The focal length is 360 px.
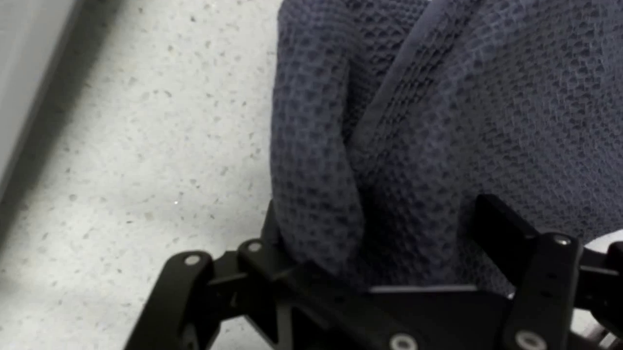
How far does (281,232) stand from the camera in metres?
0.119

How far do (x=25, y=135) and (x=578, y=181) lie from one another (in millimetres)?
227

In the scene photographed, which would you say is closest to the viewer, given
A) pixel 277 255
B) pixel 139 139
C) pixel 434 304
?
pixel 434 304

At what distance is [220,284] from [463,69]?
10.7 cm

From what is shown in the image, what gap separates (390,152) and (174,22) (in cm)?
9.2

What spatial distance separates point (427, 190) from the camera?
121mm

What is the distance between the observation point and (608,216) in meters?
0.180

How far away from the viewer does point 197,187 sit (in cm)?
15.6

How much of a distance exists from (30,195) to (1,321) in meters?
0.064

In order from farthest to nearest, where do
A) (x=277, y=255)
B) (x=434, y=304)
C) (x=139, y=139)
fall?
(x=139, y=139) → (x=277, y=255) → (x=434, y=304)

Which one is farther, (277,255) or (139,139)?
(139,139)

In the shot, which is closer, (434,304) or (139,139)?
(434,304)

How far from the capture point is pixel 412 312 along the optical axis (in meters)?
0.088

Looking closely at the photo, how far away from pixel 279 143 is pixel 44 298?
0.135 metres

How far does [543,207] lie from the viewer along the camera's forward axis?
0.165m

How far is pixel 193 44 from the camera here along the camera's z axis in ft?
0.443

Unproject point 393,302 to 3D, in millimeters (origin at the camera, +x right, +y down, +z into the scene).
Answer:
(20, 32, 91)

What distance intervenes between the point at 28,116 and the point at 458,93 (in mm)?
145

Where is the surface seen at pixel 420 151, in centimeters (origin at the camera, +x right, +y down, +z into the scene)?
(3.7, -0.8, 12.3)

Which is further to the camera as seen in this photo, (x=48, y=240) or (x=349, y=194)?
(x=48, y=240)

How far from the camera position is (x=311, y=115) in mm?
107

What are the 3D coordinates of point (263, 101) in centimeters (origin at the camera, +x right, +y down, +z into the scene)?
(-2.1, -3.1, 14.9)

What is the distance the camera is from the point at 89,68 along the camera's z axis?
0.424 feet
